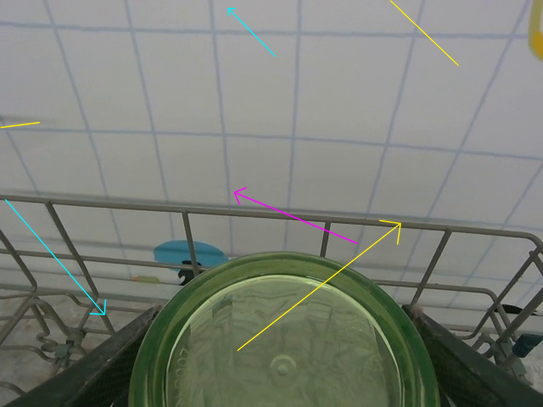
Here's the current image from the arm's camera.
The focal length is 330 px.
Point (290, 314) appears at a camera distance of 8.9 centimetres.
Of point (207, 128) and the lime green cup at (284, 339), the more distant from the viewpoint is point (207, 128).
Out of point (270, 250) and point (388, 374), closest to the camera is point (388, 374).
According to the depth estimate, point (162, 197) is 34.2 centimetres from the camera.
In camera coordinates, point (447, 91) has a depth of 25.2 centimetres.
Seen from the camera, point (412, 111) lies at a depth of 26.4 centimetres.
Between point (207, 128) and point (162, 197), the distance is 9.7 centimetres.
